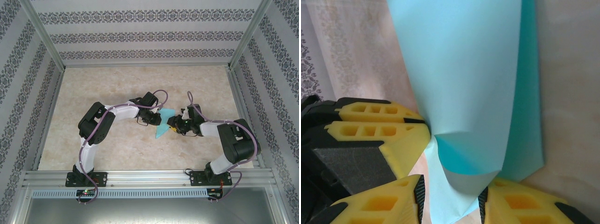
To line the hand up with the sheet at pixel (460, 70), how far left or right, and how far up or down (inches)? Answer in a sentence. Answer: I'd say 0.2 inches to the right and 2.0 inches up.
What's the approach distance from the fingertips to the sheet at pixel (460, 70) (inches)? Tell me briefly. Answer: The sheet at pixel (460, 70): 1.1 inches.
